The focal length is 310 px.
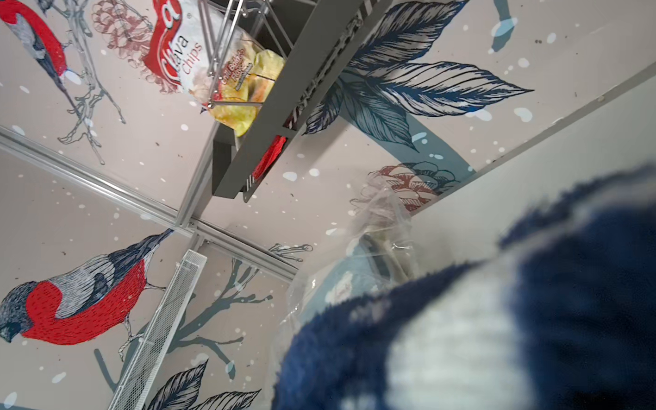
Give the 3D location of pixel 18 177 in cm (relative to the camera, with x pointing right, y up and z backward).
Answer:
(-76.6, 6.4, -71.7)

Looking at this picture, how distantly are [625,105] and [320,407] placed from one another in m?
0.508

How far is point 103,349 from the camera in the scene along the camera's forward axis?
0.685m

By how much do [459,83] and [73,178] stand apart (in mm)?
919

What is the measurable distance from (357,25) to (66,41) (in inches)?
22.25

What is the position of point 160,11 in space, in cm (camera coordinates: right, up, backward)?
(-21.4, 23.0, -38.2)

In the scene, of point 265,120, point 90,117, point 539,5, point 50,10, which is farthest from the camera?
point 90,117

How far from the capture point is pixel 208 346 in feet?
2.661

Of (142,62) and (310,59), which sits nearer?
(310,59)

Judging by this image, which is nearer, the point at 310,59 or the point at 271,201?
the point at 310,59

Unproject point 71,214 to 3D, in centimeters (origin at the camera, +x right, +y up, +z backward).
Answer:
(-65.6, -2.2, -75.1)

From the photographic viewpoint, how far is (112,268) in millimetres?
757

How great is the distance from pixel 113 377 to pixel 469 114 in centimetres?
89.3

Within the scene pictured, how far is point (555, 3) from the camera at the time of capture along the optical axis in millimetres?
409

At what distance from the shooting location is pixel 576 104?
477 mm

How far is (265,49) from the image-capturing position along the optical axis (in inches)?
15.23

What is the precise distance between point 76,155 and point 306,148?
60.7 centimetres

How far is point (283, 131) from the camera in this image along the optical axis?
1.320 feet

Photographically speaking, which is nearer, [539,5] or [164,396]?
[539,5]

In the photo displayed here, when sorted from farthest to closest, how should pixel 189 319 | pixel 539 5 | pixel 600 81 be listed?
pixel 189 319, pixel 600 81, pixel 539 5

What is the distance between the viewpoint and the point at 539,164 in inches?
18.56

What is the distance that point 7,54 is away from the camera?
567 mm

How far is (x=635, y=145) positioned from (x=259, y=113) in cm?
43.3
